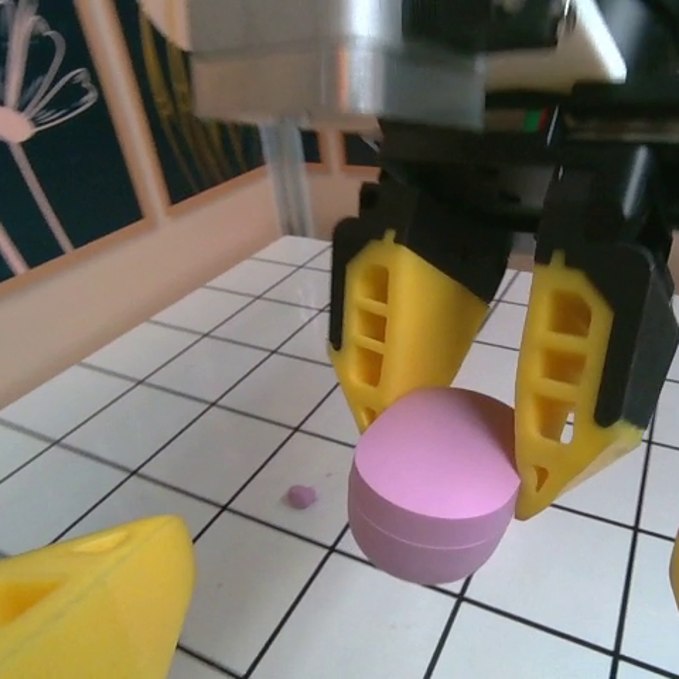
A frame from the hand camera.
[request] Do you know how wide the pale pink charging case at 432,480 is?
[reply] A grasp on the pale pink charging case at 432,480 requires a jaw opening of about 39 mm.
